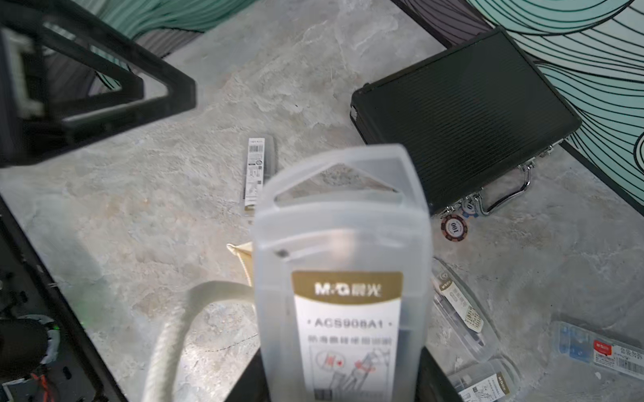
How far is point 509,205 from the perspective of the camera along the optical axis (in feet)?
1.385

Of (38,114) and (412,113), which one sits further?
(412,113)

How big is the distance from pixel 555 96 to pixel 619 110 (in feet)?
0.318

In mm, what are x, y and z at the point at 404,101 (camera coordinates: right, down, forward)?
(124, -139, 403)

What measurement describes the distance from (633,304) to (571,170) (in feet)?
0.691

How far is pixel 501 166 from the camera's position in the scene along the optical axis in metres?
0.372

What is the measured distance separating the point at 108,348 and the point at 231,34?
0.505m

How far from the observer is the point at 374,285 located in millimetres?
64

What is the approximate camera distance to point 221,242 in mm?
397

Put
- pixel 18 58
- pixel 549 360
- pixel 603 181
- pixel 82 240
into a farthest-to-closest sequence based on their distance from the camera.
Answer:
pixel 603 181
pixel 82 240
pixel 549 360
pixel 18 58

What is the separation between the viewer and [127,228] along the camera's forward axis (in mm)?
403

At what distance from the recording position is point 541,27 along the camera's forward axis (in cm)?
41.9

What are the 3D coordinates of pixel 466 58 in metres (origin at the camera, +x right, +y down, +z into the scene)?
(0.235, -0.215, 0.431)

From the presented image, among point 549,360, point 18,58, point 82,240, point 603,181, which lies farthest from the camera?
point 603,181

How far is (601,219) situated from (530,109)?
0.698 feet

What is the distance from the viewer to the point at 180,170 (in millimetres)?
433

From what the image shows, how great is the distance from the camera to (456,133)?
38.9cm

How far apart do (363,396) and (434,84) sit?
437mm

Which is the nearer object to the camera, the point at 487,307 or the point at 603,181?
the point at 487,307

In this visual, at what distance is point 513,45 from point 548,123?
14.3 centimetres

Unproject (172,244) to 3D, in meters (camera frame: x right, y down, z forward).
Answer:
(-0.211, 0.058, 0.396)

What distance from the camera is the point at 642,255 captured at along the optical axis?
402 mm
